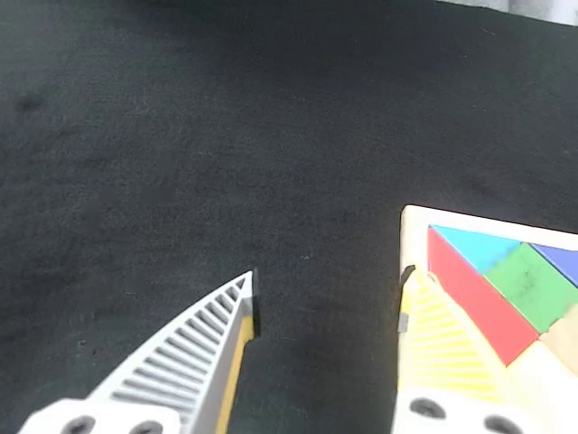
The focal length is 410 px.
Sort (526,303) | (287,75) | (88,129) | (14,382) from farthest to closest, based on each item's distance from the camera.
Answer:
(287,75)
(88,129)
(526,303)
(14,382)

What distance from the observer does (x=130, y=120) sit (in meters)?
0.246

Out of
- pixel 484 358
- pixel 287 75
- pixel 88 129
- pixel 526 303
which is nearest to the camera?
pixel 484 358

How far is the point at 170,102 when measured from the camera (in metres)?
0.257

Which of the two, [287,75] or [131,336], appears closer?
[131,336]

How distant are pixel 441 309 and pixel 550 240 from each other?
0.479 feet

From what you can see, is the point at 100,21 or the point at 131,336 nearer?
the point at 131,336

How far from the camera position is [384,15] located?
331mm

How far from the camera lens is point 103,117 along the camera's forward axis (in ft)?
0.806

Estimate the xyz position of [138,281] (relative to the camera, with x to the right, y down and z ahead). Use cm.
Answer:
(-6.5, 3.2, 19.0)

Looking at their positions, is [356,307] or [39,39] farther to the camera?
[39,39]

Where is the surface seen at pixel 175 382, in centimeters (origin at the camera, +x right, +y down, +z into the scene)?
(-2.2, 3.6, 8.6)

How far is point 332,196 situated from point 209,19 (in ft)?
0.589

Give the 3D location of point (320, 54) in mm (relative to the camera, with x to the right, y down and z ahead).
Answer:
(29, -113, 296)

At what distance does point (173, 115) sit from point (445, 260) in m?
0.175

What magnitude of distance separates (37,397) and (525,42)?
15.44 inches

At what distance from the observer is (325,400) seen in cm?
16.9

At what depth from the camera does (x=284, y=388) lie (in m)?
0.170

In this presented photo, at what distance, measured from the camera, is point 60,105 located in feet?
0.815

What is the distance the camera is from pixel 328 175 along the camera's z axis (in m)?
0.234

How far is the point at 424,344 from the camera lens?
0.100 meters

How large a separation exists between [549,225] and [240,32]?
239 mm

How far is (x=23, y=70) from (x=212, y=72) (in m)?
0.120
